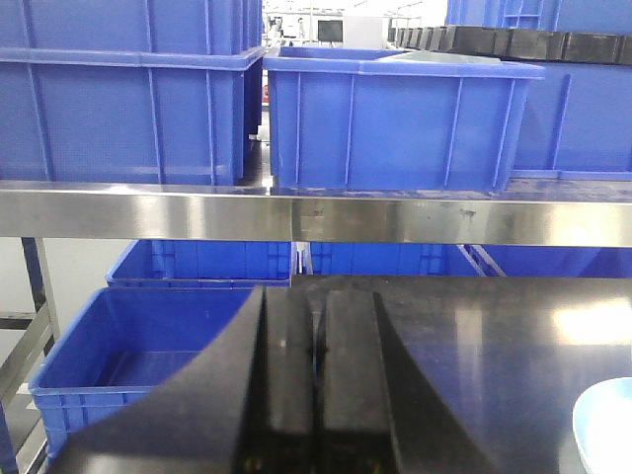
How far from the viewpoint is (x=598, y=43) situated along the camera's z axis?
64.5cm

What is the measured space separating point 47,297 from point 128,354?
0.566 m

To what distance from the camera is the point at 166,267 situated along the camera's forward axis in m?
1.487

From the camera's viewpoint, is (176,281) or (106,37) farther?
(176,281)

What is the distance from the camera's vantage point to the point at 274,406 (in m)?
0.082

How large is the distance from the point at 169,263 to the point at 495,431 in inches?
48.84

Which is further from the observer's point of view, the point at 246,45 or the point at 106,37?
the point at 246,45

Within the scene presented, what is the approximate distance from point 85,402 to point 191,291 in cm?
37.7

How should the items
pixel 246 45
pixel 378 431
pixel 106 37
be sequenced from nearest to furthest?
pixel 378 431
pixel 106 37
pixel 246 45

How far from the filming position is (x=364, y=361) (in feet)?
0.287

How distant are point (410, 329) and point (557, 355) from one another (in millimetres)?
140

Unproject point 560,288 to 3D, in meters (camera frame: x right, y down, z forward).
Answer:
(0.321, 0.086, 0.606)

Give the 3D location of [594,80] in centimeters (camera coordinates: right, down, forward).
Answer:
(40.1, -19.2, 66.6)

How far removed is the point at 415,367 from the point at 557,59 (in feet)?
2.303

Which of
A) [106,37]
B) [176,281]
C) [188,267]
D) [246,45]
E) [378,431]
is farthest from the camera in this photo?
[188,267]

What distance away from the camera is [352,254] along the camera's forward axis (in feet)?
4.557

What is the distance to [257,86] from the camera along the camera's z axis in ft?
2.505

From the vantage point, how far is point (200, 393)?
0.073 m

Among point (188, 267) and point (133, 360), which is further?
point (188, 267)

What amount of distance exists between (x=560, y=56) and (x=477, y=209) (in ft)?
0.843

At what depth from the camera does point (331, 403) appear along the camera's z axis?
0.256 ft

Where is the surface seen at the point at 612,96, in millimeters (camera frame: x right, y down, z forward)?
(433, -173, 677)

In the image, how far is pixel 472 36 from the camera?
0.746 meters
